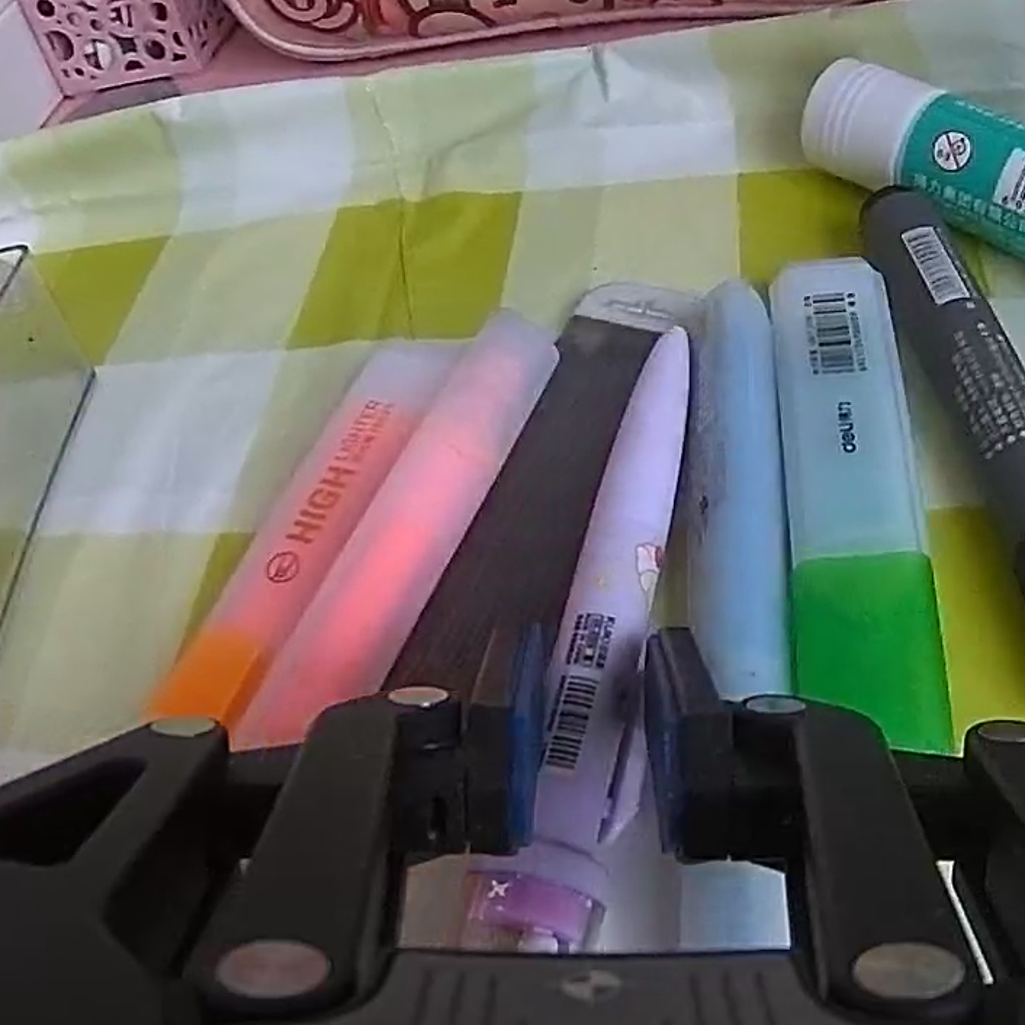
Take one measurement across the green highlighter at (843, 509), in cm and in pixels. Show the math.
Actual size ~ 2.4 cm
Endpoints: (787, 516), (921, 501)
Apparent size = sqrt((921 - 787)**2 + (516 - 501)**2) = 135 px
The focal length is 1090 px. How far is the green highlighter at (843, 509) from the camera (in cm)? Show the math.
Depth = focal length * actual size / apparent size = 1090 * 2.4 / 135 = 19.4 cm
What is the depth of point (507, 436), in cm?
20.8
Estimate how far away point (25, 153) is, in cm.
29.8
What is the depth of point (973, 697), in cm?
16.9
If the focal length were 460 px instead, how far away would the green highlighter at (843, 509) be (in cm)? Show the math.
Depth = focal length * actual size / apparent size = 460 * 2.4 / 135 = 8.2 cm
